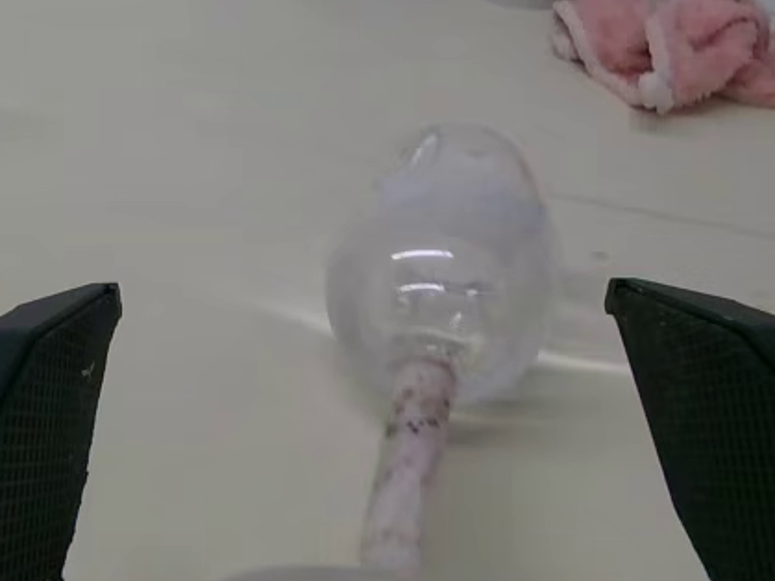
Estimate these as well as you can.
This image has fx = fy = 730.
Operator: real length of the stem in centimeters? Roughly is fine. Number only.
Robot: 6
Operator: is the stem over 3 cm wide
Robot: no
